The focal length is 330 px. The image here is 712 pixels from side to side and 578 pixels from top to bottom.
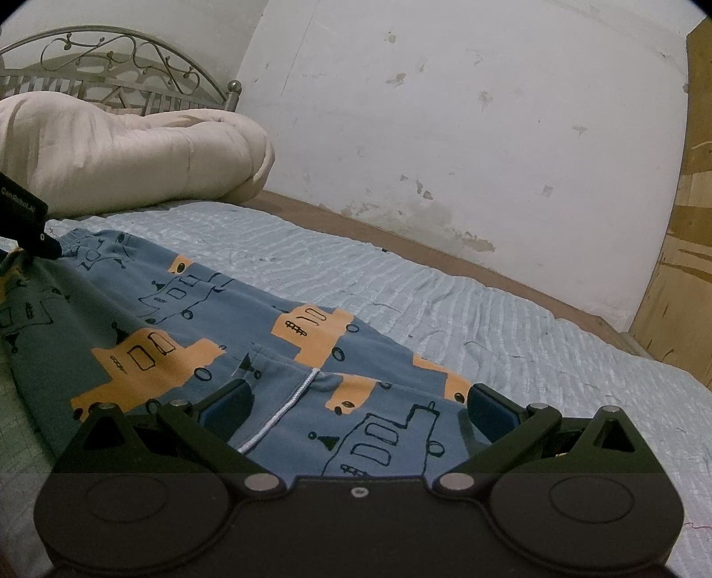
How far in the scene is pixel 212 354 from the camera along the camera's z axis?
17.2cm

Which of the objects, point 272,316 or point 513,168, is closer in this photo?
point 272,316

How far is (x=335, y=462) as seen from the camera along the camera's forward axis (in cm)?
12.6

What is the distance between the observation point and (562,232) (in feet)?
3.931

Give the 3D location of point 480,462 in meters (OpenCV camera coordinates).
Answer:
(0.026, 0.034, 0.063)

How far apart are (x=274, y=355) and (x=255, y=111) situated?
6.187ft

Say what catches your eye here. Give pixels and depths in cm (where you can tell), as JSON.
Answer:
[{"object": "pale blue ribbed bedspread", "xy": [423, 284], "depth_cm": 49.6}, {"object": "white drawstring", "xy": [285, 409], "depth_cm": 14.9}, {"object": "scuffed white wall", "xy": [467, 133], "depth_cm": 124.7}, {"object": "curly metal headboard", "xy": [119, 58]}]

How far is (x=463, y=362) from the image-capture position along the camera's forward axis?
0.291 meters

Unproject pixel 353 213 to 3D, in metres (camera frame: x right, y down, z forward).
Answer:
(-0.033, -0.433, 1.525)

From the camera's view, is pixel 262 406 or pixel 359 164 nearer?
pixel 262 406

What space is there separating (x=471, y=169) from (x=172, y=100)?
4.944 feet

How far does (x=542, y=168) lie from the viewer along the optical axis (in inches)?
45.96

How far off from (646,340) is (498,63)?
1344 millimetres

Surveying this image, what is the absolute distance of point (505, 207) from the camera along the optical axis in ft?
4.171

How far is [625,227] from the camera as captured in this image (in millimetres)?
1075

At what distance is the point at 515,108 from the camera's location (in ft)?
3.742

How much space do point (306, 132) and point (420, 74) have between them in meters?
0.637

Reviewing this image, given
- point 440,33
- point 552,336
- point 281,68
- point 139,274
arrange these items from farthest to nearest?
point 281,68 → point 440,33 → point 552,336 → point 139,274
